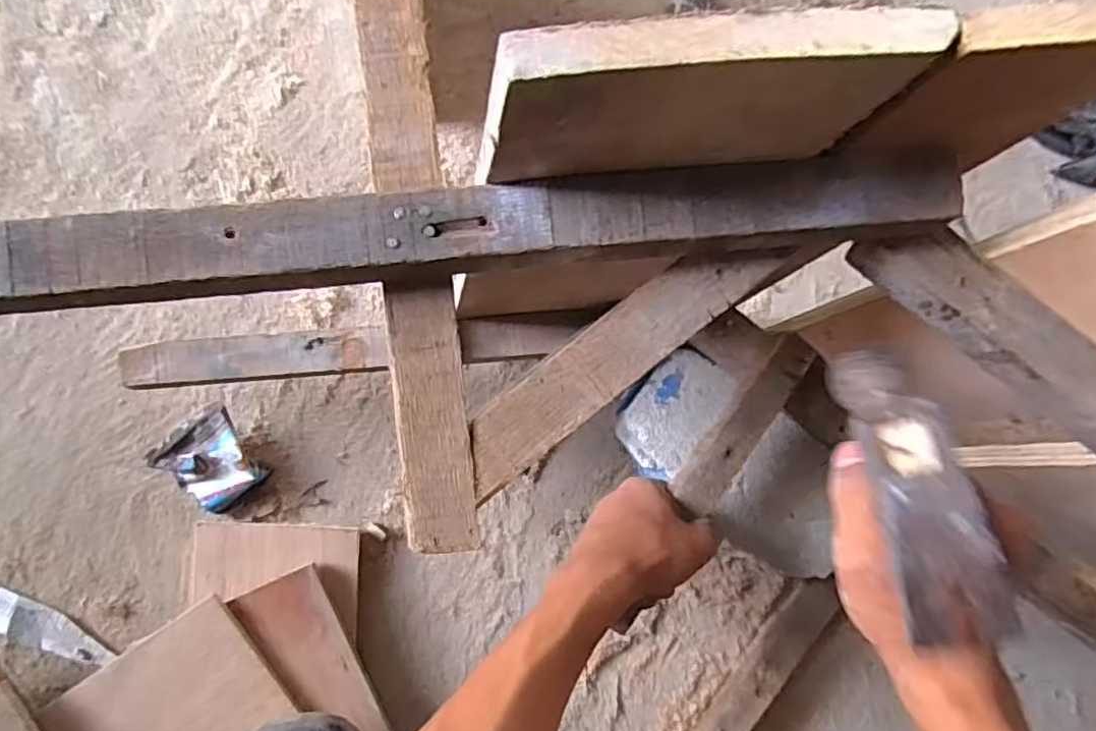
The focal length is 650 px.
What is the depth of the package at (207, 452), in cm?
50.9
